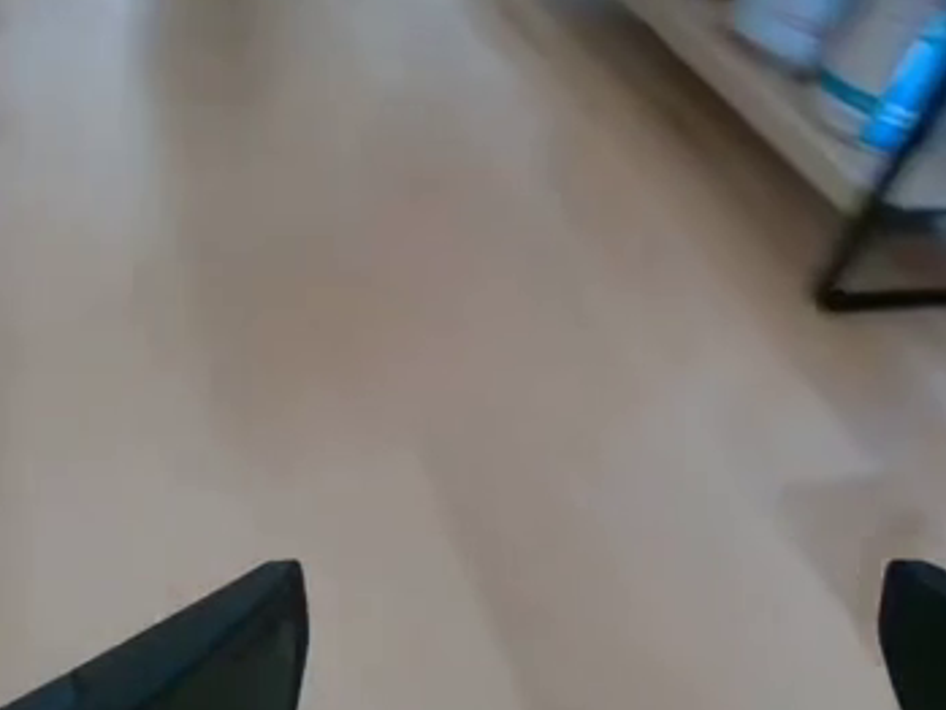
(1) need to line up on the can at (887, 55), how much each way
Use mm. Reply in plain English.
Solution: Needs 119mm right and 79mm up to point at the can at (887, 55).
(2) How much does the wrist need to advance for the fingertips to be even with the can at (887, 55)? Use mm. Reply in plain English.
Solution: 237mm in the pointing direction.
